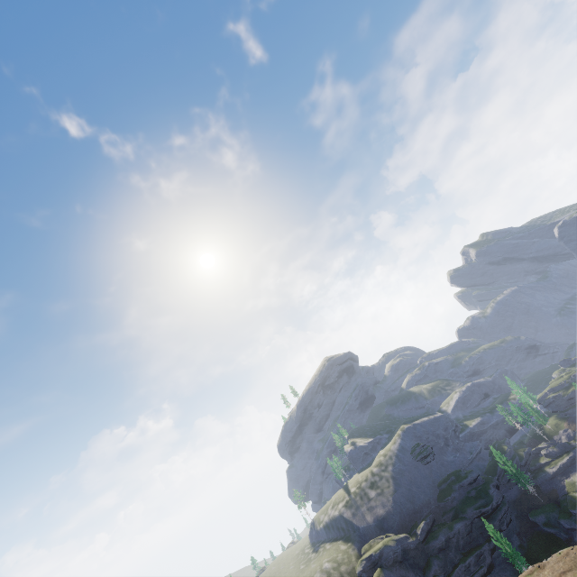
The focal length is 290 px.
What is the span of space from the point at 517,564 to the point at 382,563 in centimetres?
2825

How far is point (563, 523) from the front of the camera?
223 ft

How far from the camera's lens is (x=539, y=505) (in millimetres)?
75312

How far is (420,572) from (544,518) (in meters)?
33.8

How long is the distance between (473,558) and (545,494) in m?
27.2

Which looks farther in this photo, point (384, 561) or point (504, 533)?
point (504, 533)

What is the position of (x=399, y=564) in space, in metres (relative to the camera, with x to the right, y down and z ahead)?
(26.97, 66.93, 69.88)

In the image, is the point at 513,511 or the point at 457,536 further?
the point at 513,511

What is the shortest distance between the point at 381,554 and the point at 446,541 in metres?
17.0

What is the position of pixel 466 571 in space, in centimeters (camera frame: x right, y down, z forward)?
(4170, 6619, 6756)

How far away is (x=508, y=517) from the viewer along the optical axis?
74.4m

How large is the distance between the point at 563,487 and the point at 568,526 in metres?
10.7

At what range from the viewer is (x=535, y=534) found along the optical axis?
71.6 metres

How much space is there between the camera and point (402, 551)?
233ft

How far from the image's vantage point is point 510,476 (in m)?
79.5

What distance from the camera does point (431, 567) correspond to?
69.5m

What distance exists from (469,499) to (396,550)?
82.3 ft

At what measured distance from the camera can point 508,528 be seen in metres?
76.3

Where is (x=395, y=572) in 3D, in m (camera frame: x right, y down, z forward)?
(25.18, 67.04, 68.00)

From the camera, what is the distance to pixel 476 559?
68.7 meters

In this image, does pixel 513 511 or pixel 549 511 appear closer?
pixel 549 511
